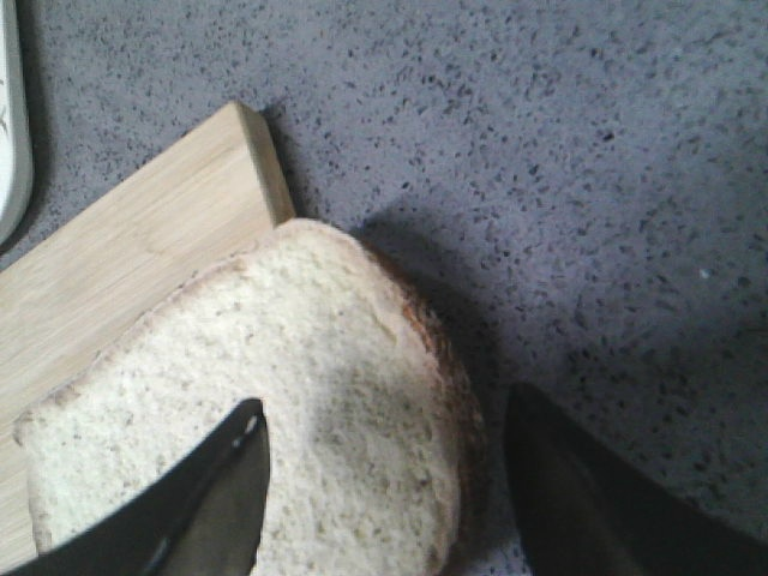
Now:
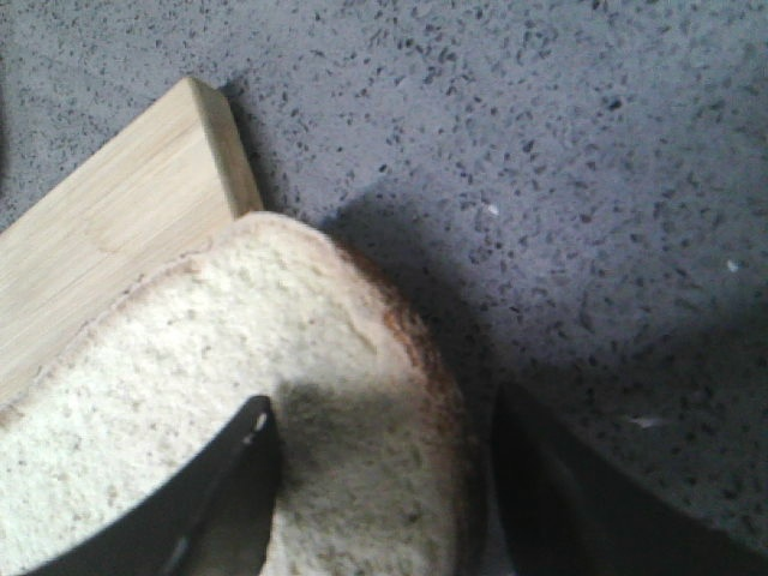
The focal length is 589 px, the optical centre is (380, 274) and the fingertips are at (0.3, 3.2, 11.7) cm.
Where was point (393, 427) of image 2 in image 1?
[408, 405]
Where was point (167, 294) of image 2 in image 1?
[217, 289]
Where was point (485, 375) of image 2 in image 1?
[492, 365]
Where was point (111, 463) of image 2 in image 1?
[160, 436]
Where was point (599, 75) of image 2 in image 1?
[595, 111]
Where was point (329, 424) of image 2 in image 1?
[352, 402]
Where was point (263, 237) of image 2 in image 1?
[302, 240]
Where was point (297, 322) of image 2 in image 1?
[328, 313]
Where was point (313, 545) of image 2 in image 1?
[337, 507]
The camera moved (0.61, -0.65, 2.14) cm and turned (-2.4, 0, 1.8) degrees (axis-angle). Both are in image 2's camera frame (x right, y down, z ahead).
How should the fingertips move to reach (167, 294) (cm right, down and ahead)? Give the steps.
Match in image 1: (217, 289)
Lens distortion: small
Without the rotation = (217, 289) rotated by (2.4, 0, -1.8) degrees = (217, 269)
Shift in x = 217 - 167 = 50 px
Pixels from centre = 217 - 380 = -163 px
Depth = (focal length * move right - pixels from centre * move ahead) / shift = (589 * 0.61 - (-163) * 2.14) / 50 = (359.29 - (-348.82)) / 50 = 708.11 / 50 = 14.2 cm
Right of the camera = (x - centre x) * depth / focal length = (167 - 380) * 14.2 / 589 = -5.1 cm
Down from the camera = (y - centre y) * depth / focal length = (294 - 274) * 14.2 / 589 = 0.5 cm
Offset = (right, down, depth) - fingertips = (-5.1, 0.5, 14.2) - (0.3, 3.2, 11.7) = (-5.4, -2.7, 2.5) cm
Between the fingers? no
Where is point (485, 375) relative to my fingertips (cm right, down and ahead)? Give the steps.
Match in image 1: (492, 365)
Lens distortion: small
Without the rotation = (492, 365) rotated by (2.4, 0, -1.8) degrees = (494, 336)
Shift in y = 336 - 375 = -39 px
Pixels from centre = 336 - 274 = 62 px
Depth = (focal length * move down - pixels from centre * move ahead) / shift = (589 * (-0.65) - 62 * 2.14) / (-39) = (-382.85 - 132.68) / (-39) = -515.53 / (-39) = 13.2 cm
Right of the camera = (x - centre x) * depth / focal length = (485 - 380) * 13.2 / 589 = 2.4 cm
Down from the camera = (y - centre y) * depth / focal length = (375 - 274) * 13.2 / 589 = 2.3 cm
Offset = (right, down, depth) - fingertips = (2.4, 2.3, 13.2) - (0.3, 3.2, 11.7) = (2.1, -0.9, 1.5) cm
Between the fingers? no
